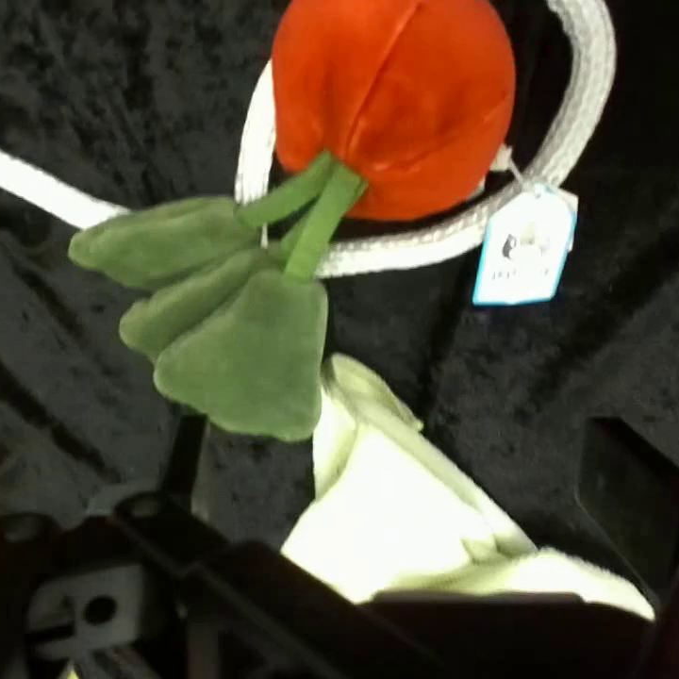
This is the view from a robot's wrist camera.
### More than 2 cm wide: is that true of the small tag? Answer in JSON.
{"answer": true}

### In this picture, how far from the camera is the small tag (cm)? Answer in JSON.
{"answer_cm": 26.9}

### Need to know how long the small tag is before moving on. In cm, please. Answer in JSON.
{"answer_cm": 5.0}

